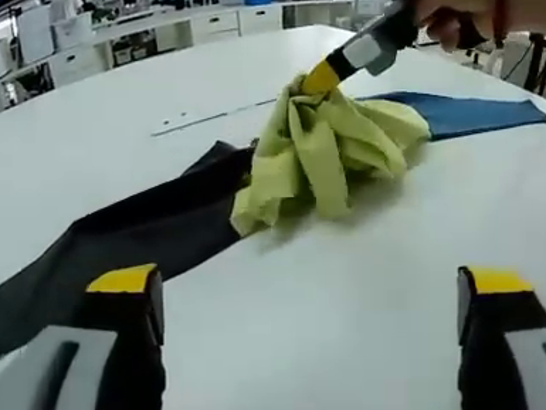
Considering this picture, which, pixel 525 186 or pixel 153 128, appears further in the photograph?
pixel 153 128

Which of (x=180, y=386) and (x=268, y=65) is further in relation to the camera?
(x=268, y=65)

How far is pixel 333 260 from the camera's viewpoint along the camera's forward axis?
24.2 cm

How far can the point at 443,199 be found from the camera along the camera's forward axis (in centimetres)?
27.5

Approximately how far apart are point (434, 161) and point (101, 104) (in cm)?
67.1

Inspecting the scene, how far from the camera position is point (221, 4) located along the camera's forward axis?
8.029ft

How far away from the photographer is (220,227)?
278 mm

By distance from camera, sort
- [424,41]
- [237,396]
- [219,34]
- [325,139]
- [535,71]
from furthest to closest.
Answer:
[424,41]
[219,34]
[535,71]
[325,139]
[237,396]

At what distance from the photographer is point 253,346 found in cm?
19.4

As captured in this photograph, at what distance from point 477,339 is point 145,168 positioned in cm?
38.8

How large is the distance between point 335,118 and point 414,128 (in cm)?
13.0

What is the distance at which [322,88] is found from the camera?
9.89 inches

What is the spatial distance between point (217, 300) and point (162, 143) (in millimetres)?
275

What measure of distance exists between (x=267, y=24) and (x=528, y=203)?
2434 millimetres

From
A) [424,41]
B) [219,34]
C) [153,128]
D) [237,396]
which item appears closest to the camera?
[237,396]

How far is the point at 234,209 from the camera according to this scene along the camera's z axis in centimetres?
28.0

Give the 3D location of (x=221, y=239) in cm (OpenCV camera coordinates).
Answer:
(-4.6, 3.2, 26.8)

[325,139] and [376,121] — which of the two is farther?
[376,121]

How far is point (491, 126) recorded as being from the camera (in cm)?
36.1

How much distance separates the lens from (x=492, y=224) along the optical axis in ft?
0.775

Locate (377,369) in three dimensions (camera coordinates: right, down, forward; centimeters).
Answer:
(6.4, 11.3, 16.9)

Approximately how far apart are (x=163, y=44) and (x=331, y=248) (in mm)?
4723

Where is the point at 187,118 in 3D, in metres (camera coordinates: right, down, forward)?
(-0.143, -0.137, 0.467)
